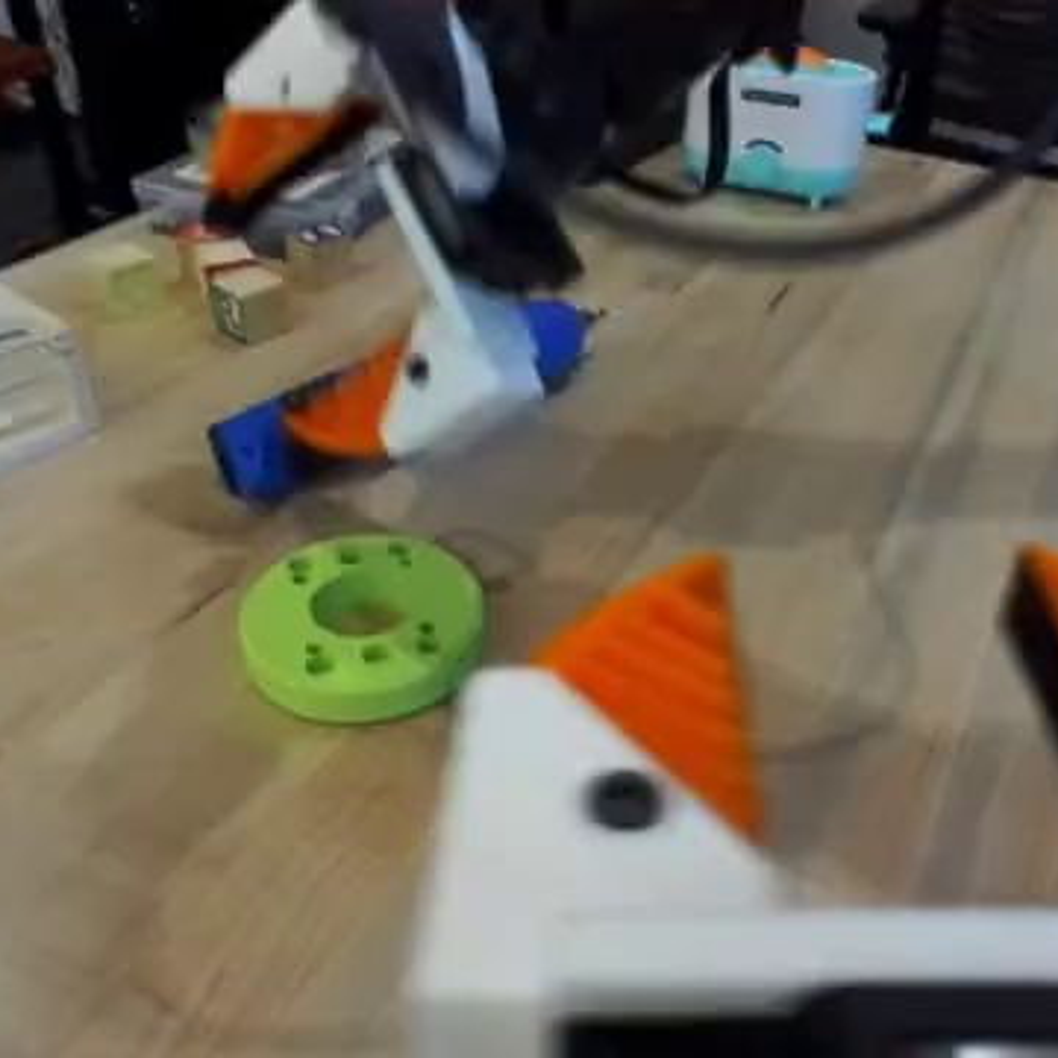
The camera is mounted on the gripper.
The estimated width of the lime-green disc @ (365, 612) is 8.5 cm.
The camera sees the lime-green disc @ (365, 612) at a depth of 41.2 cm.
